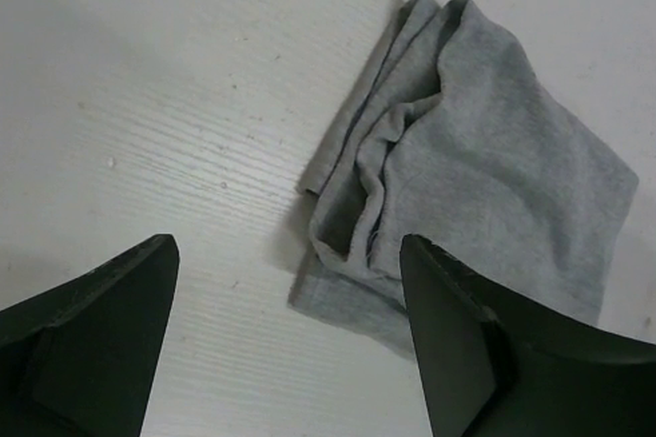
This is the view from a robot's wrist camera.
Question: Along the approach direction, how far is the grey cloth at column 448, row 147 past the fingertips?
Answer: 4.4 inches.

Question: Figure out whether the grey cloth lies left or right of the hand.
Answer: Right.

